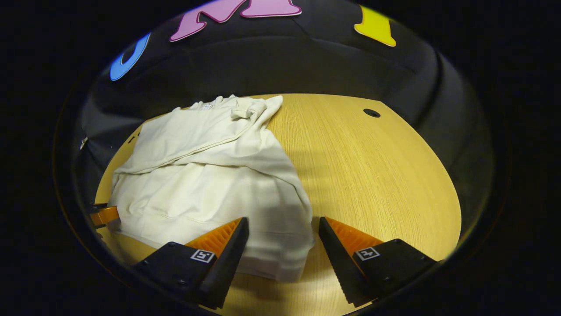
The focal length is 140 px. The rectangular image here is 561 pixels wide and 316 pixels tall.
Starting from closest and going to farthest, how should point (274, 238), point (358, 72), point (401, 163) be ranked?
point (274, 238)
point (401, 163)
point (358, 72)

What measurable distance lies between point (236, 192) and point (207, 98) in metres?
0.46

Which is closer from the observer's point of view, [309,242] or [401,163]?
[309,242]

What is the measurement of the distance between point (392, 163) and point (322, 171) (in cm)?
14.5

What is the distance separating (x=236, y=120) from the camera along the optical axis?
10.85 inches

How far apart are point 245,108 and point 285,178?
18.8cm

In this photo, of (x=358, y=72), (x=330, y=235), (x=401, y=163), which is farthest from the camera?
(x=358, y=72)

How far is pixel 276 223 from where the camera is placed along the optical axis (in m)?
0.14

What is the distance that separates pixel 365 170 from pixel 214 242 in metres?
0.23

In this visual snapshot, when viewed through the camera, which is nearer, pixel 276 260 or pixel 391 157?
pixel 276 260

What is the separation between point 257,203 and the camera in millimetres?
156

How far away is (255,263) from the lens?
105 mm

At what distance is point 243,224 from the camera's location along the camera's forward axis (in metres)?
0.12

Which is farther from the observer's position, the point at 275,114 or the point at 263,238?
the point at 275,114

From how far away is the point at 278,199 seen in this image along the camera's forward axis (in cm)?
16.0

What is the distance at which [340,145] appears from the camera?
0.798 feet

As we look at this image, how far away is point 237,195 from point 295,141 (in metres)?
0.15

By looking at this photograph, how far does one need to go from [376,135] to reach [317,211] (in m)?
0.25

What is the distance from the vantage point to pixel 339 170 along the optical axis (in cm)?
20.2

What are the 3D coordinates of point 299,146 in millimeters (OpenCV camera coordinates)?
(32, -30, 246)

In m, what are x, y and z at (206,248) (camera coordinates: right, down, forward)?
(-0.057, 0.075, 0.076)

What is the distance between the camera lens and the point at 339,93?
1.384ft

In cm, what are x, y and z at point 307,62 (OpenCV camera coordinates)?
(7.8, -33.5, 31.5)
